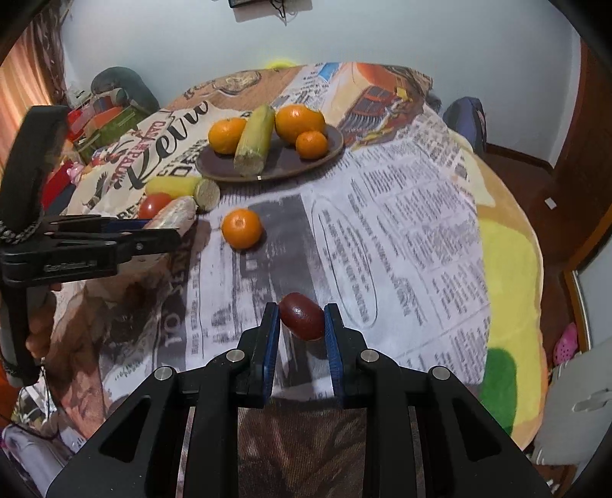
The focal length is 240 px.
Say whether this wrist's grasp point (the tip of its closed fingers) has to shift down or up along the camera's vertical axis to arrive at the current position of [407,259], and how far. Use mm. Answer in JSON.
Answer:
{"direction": "up", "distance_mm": 32}

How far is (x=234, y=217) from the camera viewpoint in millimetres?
193

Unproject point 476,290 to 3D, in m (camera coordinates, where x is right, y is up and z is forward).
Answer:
(0.137, -0.028, 0.143)

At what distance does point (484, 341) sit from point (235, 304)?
0.19 meters

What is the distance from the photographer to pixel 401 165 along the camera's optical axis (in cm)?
23.9

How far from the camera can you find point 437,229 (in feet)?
0.61

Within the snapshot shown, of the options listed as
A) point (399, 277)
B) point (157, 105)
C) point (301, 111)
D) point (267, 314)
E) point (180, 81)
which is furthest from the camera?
point (157, 105)

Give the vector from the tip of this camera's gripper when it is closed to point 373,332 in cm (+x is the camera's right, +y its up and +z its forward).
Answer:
(4.9, -1.6, 1.7)

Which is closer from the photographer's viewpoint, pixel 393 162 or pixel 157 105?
pixel 393 162

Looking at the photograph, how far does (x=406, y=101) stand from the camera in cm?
35.1

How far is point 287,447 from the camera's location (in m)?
0.10

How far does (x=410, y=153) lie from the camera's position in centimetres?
25.2

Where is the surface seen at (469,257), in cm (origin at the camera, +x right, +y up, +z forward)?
(14.6, -0.3, 16.4)

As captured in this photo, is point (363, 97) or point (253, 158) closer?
point (253, 158)

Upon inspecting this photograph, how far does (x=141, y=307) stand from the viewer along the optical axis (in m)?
0.17

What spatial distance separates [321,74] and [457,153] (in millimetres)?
385

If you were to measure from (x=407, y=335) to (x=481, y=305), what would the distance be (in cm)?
6.6

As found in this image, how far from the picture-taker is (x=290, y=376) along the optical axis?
13.8cm

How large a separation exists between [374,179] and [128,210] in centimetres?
33.2

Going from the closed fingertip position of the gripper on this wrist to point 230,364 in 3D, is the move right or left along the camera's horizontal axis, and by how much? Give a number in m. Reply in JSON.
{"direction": "left", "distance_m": 0.025}

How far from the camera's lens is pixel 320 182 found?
239mm

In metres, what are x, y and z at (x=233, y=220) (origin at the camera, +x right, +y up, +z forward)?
(-0.055, 0.028, 0.192)

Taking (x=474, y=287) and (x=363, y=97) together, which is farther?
(x=363, y=97)

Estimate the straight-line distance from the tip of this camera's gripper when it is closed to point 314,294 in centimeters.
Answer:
4.1

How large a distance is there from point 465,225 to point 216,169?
0.941 ft

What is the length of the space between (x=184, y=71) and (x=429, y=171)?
5.142 ft

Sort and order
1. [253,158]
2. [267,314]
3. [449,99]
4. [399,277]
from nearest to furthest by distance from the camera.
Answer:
1. [267,314]
2. [399,277]
3. [253,158]
4. [449,99]
